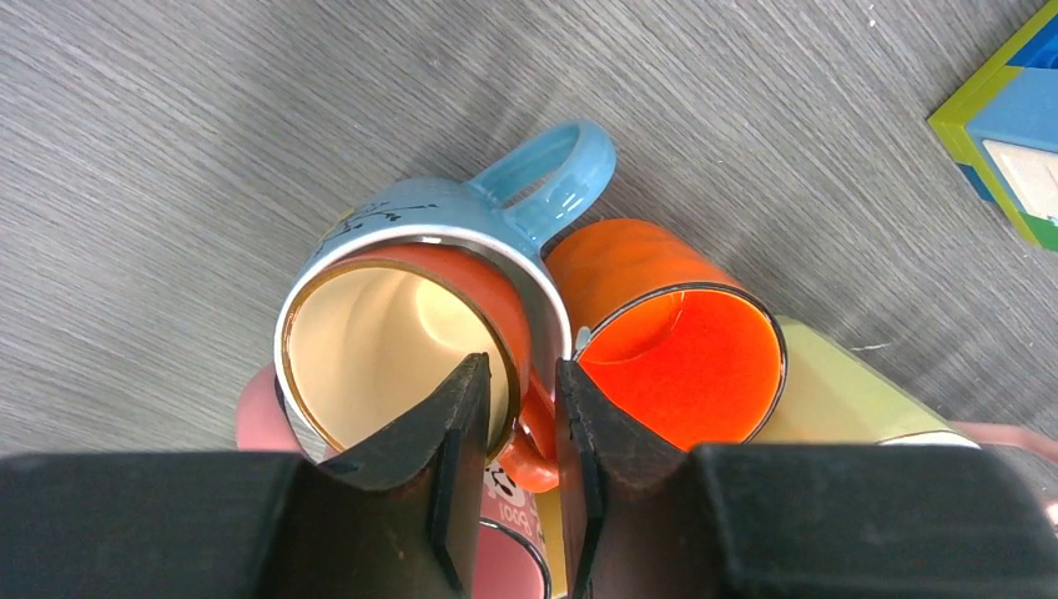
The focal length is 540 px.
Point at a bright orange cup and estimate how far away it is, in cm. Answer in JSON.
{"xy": [681, 346], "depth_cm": 25.9}
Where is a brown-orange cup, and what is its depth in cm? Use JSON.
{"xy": [409, 306], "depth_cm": 16.5}
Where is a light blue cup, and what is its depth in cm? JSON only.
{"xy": [431, 211], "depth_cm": 13.9}
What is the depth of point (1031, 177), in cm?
22.4
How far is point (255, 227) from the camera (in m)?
0.230
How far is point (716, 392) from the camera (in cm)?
22.7
